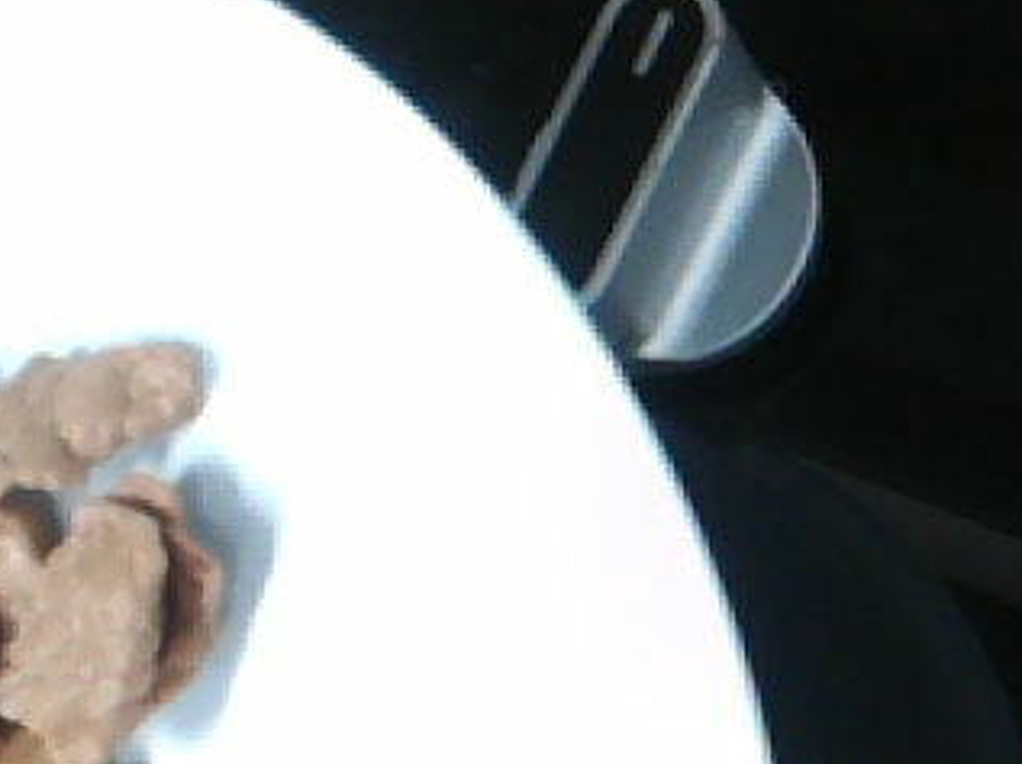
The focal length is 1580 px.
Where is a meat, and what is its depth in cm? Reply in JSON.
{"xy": [56, 420], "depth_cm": 14.9}
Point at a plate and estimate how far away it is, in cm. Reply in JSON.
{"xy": [56, 137], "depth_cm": 14.3}
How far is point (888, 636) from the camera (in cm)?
20.9
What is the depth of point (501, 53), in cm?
24.1
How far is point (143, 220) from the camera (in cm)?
14.4
